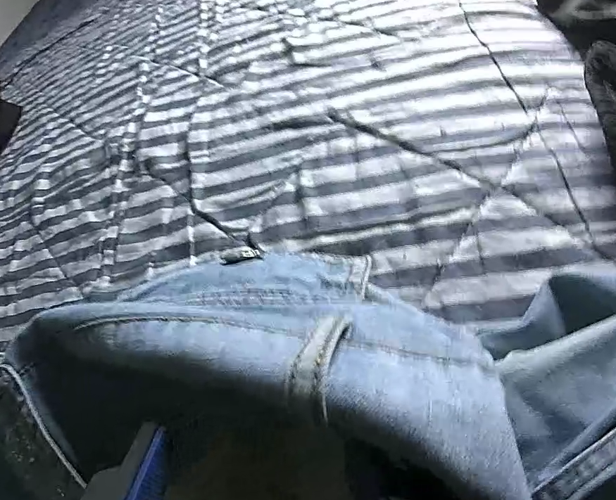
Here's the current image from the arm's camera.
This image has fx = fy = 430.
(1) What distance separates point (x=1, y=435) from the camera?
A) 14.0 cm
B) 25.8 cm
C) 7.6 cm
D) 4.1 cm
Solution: A)
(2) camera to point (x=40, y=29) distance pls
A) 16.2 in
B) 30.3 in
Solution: B)
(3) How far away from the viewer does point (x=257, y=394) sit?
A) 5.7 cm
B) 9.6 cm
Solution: B)
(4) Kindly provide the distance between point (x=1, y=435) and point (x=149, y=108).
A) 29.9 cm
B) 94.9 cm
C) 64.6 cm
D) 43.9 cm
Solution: A)
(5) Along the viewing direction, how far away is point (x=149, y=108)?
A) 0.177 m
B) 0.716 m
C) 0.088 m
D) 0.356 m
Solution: D)
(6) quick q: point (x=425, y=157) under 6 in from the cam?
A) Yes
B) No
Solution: B)
